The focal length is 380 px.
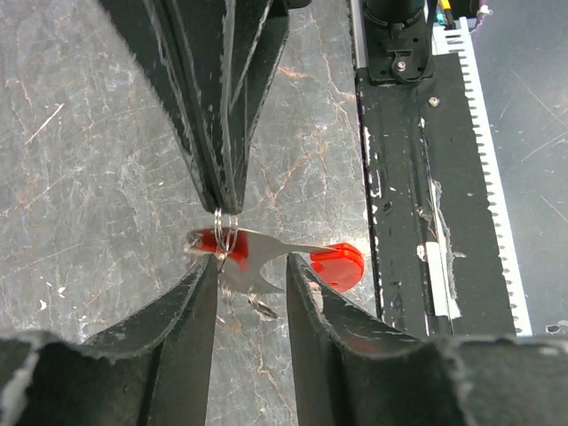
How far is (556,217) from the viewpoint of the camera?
0.38 metres

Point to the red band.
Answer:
[204, 240]

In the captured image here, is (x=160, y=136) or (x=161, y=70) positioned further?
(x=160, y=136)

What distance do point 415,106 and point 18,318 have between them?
1.609 feet

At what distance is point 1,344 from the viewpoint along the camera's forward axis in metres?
0.03

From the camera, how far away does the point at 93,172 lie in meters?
0.44

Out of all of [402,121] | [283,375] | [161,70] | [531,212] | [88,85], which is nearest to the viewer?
[161,70]

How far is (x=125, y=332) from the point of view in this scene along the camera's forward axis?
75 millimetres

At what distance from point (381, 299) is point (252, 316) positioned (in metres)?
0.12

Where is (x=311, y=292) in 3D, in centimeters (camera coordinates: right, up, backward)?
(0.7, -2.1, -10.4)

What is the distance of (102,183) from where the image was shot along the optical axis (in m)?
0.43

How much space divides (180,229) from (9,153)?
10.11 inches

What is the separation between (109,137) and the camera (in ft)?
1.48

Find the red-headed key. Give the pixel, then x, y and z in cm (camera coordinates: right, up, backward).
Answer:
(336, 264), at (2.4, -2.3, -17.8)

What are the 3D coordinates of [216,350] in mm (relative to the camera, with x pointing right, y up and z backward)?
(-67, -134, -369)

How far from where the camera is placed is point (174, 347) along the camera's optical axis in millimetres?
69

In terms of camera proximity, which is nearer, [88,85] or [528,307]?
[528,307]

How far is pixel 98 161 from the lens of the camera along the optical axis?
44.3 centimetres

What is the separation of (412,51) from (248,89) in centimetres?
36.2
